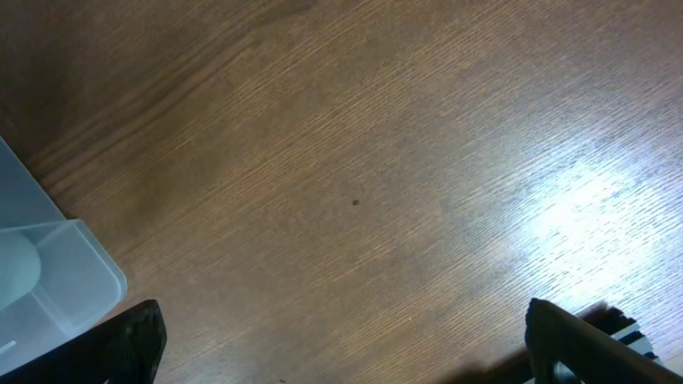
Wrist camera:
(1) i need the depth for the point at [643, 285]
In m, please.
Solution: Roughly 0.282 m.
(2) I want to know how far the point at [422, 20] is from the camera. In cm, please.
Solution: Estimated at 25.8 cm.
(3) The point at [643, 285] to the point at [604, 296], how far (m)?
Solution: Approximately 0.030 m.
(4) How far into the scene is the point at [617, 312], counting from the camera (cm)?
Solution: The point at [617, 312] sits about 28.4 cm away.
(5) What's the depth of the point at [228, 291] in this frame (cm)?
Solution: Its depth is about 29.1 cm.
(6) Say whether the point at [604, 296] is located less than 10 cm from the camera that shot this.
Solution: No
